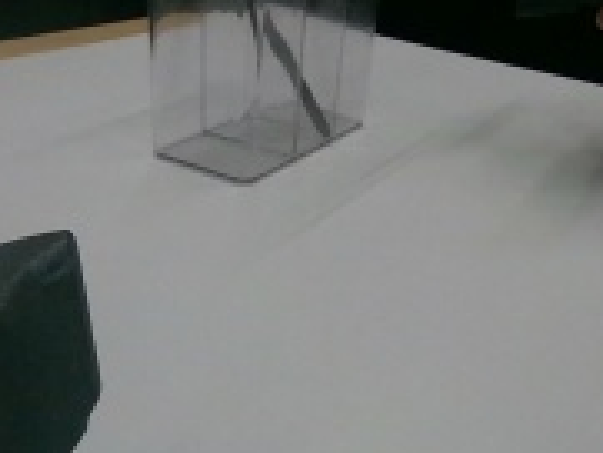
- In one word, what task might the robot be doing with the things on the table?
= Organizing
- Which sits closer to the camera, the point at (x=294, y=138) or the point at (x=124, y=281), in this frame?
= point at (x=124, y=281)
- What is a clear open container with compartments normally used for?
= It is normally used for holding and sorting small items such as pens or utensils.
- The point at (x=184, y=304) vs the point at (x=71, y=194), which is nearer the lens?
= point at (x=184, y=304)
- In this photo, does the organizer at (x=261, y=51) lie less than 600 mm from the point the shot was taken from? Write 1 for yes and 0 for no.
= 1
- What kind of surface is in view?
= It is a plain white or light grey flat surface, like a tabletop.
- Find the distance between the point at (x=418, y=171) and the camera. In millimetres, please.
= 401
